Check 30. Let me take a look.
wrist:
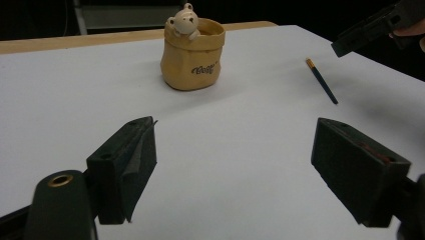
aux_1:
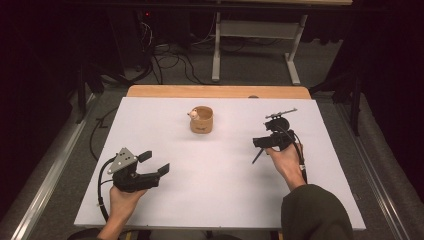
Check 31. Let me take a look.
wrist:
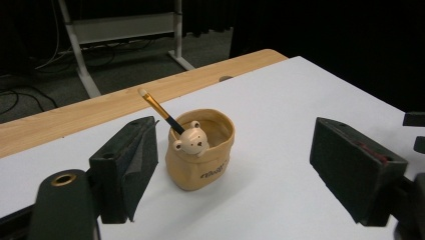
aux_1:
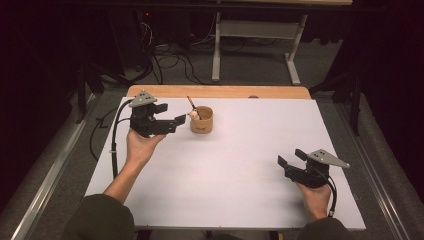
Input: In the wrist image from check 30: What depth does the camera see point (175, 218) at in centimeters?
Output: 16.9
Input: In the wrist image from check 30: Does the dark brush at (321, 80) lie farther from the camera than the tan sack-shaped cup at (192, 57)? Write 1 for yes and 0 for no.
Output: 1
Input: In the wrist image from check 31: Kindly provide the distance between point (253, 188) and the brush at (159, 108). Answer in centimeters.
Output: 16.6
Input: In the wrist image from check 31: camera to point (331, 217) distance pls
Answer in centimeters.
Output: 27.7
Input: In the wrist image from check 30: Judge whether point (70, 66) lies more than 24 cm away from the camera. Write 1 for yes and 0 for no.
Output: 1
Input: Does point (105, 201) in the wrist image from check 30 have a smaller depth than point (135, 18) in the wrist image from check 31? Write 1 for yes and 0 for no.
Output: 1
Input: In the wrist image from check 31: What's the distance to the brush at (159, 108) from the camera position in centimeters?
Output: 23.3
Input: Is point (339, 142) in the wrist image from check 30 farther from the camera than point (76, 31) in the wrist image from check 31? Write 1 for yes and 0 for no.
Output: 0
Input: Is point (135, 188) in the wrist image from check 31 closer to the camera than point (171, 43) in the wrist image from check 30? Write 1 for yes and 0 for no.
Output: 1
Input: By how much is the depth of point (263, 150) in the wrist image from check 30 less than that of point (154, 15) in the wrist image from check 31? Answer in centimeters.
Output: 129.4
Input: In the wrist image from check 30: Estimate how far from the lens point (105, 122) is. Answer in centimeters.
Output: 23.5
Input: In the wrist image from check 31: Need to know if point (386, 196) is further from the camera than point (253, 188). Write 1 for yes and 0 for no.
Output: 0
